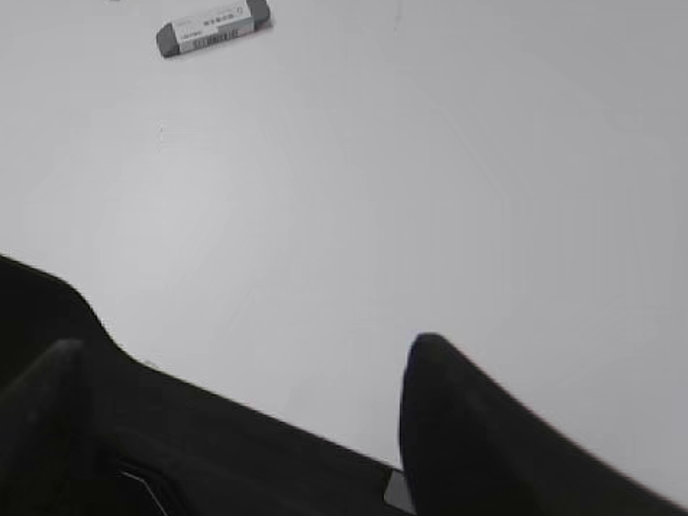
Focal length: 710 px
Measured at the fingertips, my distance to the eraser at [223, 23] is 30.8 cm.
